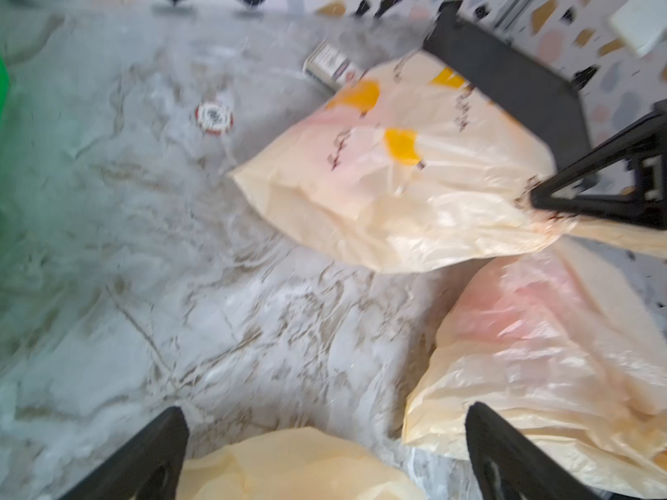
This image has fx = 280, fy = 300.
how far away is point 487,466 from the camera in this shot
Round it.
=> 8 centimetres
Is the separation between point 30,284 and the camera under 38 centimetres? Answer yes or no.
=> yes
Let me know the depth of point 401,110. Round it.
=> 26 centimetres
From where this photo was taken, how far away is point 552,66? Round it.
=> 61 centimetres
